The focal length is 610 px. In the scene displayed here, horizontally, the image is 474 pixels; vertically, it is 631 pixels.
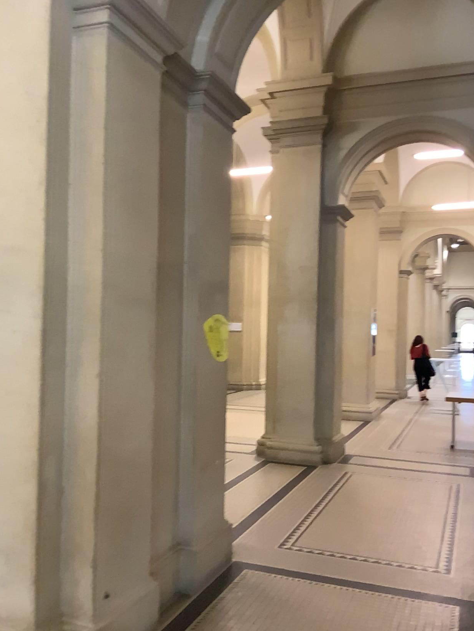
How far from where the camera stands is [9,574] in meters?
2.74

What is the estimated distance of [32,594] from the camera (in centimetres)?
269

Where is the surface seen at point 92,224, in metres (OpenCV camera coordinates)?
(-0.67, -0.42, 2.86)

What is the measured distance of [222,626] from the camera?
332 centimetres

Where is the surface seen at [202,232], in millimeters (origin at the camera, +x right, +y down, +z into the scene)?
(-222, -529, 3936)

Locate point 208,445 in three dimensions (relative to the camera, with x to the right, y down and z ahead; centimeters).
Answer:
(-19, 85, 401)

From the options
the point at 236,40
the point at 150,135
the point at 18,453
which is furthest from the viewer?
the point at 236,40

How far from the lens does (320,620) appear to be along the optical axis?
339 cm

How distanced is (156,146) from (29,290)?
122cm

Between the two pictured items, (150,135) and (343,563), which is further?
(343,563)

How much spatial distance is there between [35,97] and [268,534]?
3.47 m

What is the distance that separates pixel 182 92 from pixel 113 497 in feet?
7.86

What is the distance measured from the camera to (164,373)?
12.1 feet

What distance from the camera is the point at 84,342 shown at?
286cm

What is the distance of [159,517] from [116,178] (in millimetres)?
1969

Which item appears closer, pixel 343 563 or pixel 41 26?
pixel 41 26

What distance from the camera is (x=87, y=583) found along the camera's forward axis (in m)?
2.80

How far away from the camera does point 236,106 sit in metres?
4.23

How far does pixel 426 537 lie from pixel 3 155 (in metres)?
3.95

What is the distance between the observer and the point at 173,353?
375 cm

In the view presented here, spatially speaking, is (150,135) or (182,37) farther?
(182,37)

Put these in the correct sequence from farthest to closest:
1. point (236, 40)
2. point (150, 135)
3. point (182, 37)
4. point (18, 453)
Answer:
point (236, 40), point (182, 37), point (150, 135), point (18, 453)

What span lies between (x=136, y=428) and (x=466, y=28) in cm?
311
